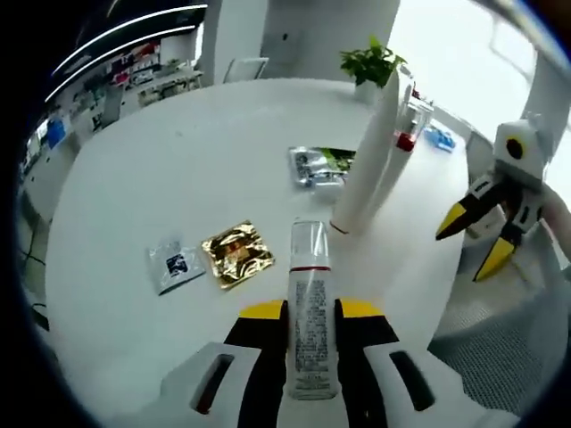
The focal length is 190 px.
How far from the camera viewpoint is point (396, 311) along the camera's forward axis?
0.169m

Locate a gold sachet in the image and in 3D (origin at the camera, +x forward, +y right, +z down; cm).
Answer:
(236, 254), at (18.6, -7.0, 3.6)

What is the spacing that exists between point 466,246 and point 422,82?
2.179 m

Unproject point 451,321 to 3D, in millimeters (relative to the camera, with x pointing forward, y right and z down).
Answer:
(160, 187, 130)

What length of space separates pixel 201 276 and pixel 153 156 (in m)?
0.295

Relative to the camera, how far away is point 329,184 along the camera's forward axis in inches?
11.04

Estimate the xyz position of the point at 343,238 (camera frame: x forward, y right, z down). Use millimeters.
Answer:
(222, 46, 23)

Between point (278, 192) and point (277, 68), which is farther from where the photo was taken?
point (277, 68)

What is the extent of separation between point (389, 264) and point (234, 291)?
0.575 ft

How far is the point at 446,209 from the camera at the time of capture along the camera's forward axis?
30.8cm

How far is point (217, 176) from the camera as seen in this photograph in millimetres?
259

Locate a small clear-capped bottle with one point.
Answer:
(308, 285)

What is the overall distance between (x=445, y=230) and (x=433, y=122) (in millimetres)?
1309

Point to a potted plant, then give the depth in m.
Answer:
[370,62], 0.626 m

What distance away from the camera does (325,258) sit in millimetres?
119

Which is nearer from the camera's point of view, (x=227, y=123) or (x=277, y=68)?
(x=227, y=123)

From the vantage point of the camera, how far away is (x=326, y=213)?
0.243 meters

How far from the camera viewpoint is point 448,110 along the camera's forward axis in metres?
1.354

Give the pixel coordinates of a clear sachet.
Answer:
(174,263)

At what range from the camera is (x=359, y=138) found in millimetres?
427

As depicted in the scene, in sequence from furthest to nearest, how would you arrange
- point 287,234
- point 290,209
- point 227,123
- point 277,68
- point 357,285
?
point 277,68 > point 227,123 > point 290,209 > point 287,234 > point 357,285

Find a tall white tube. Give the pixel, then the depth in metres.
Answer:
[368,160], 0.122 metres

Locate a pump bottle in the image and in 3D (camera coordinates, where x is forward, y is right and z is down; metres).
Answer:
(406, 116), at (0.130, 0.089, -0.090)
